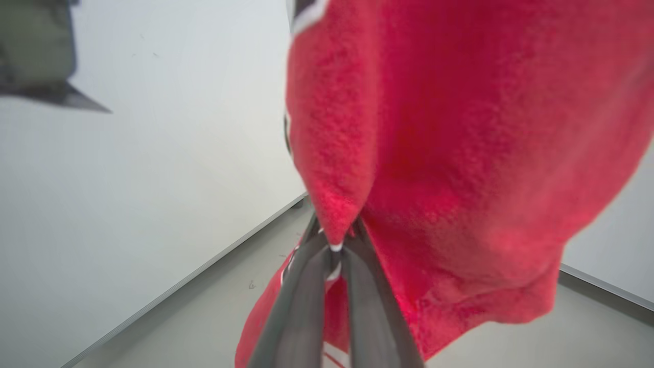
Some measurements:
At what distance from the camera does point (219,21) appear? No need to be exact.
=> 42 centimeters or so.
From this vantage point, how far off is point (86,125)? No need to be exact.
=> About 34 centimeters from the camera.
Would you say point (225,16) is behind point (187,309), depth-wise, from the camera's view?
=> no
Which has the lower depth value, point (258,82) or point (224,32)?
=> Point (224,32), I think.
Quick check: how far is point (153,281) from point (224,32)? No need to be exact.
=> approx 50 centimeters
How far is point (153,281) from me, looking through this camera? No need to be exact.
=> I'd estimate 50 centimeters.
